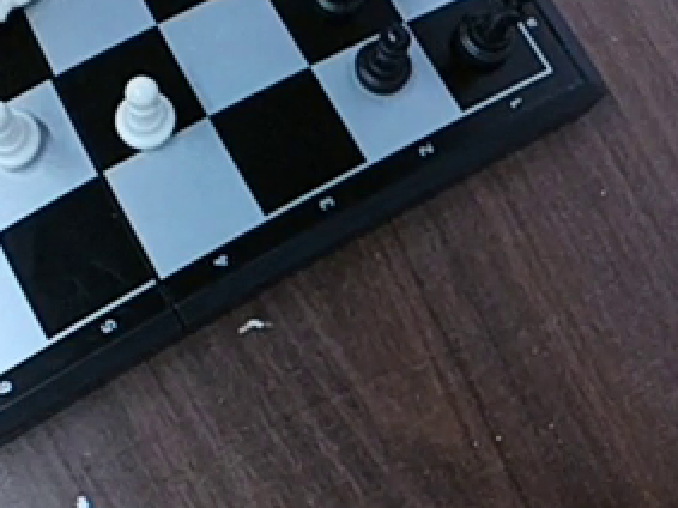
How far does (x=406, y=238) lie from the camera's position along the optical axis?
23.3cm

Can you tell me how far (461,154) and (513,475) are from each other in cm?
9.2

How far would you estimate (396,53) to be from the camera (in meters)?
0.206

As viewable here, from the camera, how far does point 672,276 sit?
9.55 inches

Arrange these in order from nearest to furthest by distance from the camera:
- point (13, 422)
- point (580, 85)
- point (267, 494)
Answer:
point (13, 422)
point (267, 494)
point (580, 85)

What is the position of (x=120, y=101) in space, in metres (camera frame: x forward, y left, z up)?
(0.207, 0.058, 0.040)

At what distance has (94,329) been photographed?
0.200m

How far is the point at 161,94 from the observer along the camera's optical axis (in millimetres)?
207

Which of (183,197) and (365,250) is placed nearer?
(183,197)

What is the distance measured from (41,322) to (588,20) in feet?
0.638

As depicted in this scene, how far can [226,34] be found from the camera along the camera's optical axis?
220mm

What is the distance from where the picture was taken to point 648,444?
0.230 metres

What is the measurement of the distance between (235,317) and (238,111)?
5.6 centimetres

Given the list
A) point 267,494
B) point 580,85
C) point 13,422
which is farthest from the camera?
point 580,85

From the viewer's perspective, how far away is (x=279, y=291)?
0.737 feet

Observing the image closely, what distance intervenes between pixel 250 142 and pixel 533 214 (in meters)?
0.087

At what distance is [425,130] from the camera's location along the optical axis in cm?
22.3

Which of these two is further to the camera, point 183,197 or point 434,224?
point 434,224

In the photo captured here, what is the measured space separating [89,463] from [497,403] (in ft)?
0.377

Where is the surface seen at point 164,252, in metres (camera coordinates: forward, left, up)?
(0.206, 0.045, 0.000)

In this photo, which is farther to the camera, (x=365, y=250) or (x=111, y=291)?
(x=365, y=250)

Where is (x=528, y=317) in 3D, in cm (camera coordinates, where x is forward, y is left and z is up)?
(23.3, -5.5, -1.8)

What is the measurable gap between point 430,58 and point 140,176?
0.087m
